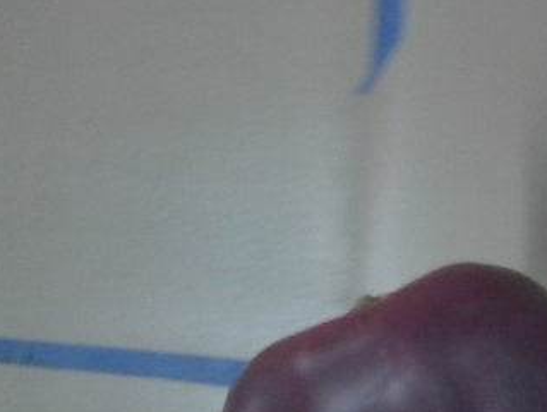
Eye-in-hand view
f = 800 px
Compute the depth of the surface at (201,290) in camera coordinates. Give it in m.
0.293 meters
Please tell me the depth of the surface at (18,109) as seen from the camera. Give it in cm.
31.9 centimeters
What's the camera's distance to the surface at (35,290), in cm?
32.0 centimeters
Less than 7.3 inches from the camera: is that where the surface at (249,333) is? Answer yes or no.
No
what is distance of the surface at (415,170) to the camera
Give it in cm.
26.0 centimeters
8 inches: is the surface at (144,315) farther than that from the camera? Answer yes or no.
Yes
